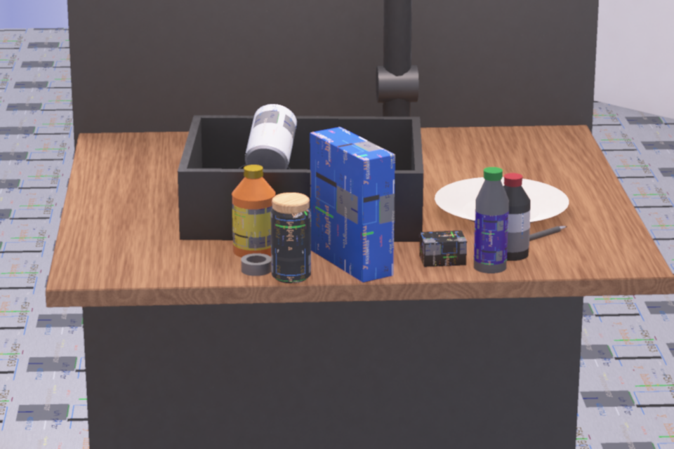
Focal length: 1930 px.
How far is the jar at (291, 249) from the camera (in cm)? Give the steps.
Physical size ≈ 14.0 cm
Edge pixels: (291, 193), (291, 283)
Size in pixels = 283 - 193 = 90 px
Distance from the camera = focal length * physical size / size in pixels = 1930 * 14.0 / 90 = 300.2 cm
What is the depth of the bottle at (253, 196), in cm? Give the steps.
Physical size ≈ 14.3 cm
Edge pixels: (253, 165), (253, 253)
Size in pixels = 253 - 165 = 88 px
Distance from the camera = focal length * physical size / size in pixels = 1930 * 14.3 / 88 = 313.6 cm
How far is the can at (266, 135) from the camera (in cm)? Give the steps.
Physical size ≈ 7.1 cm
Edge pixels: (251, 132), (292, 141)
Size in pixels = sqrt((292 - 251)^2 + (141 - 132)^2) = 42 px
Distance from the camera = focal length * physical size / size in pixels = 1930 * 7.1 / 42 = 326.3 cm
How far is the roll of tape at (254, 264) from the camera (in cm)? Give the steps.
Physical size ≈ 4.6 cm
Edge pixels: (241, 264), (270, 264)
Size in pixels = 270 - 241 = 29 px
Distance from the camera = focal length * physical size / size in pixels = 1930 * 4.6 / 29 = 306.1 cm
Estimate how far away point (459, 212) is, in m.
3.27
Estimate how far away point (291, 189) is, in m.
3.13
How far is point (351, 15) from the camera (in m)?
3.64
